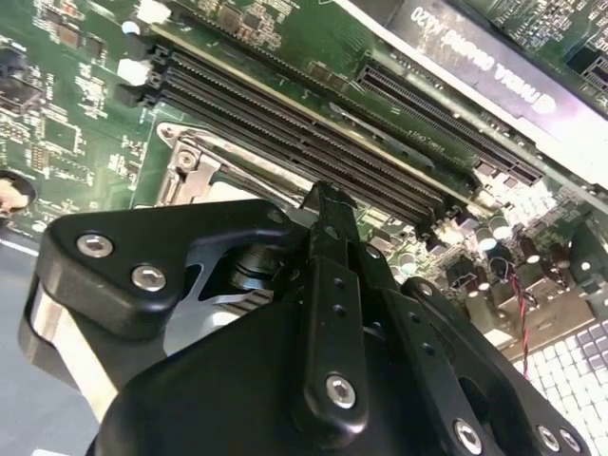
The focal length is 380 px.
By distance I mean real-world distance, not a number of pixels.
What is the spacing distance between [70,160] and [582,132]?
0.20 m

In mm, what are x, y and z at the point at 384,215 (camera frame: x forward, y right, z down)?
(190, 41, -6)

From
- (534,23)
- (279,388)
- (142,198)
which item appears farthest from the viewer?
(142,198)

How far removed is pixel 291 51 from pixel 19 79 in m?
0.12

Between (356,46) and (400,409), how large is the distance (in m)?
0.12

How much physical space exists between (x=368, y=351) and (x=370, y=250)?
0.153ft

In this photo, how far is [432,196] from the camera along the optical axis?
0.17m

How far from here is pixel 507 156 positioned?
0.15 m

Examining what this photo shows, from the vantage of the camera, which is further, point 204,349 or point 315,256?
point 315,256

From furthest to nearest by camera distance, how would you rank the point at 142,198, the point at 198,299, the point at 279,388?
the point at 142,198 → the point at 198,299 → the point at 279,388

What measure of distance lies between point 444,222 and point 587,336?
0.09 meters

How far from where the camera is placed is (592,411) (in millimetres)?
161

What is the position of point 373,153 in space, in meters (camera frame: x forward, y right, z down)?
(0.163, 0.031, -0.031)

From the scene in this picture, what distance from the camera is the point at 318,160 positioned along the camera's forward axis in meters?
0.17

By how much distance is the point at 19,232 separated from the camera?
8.88 inches

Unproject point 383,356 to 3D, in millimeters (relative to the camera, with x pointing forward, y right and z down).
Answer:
(85, 18, 29)

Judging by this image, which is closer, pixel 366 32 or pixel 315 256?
pixel 315 256

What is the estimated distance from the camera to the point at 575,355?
177 mm

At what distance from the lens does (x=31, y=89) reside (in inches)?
6.30

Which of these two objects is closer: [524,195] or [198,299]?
[198,299]

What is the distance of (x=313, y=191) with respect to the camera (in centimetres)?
14.9

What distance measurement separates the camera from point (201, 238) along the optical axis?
3.42 inches

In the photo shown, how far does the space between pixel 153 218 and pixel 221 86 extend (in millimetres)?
86
